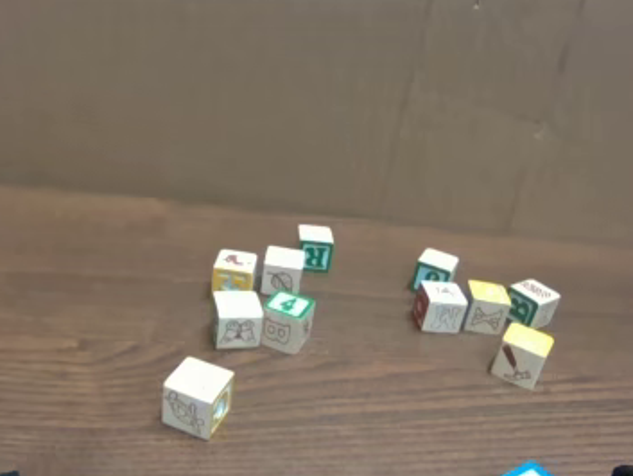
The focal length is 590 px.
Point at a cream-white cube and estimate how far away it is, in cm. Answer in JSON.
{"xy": [199, 383], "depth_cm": 32.3}
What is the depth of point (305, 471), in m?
0.318
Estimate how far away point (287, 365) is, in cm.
39.8
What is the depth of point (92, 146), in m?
0.597
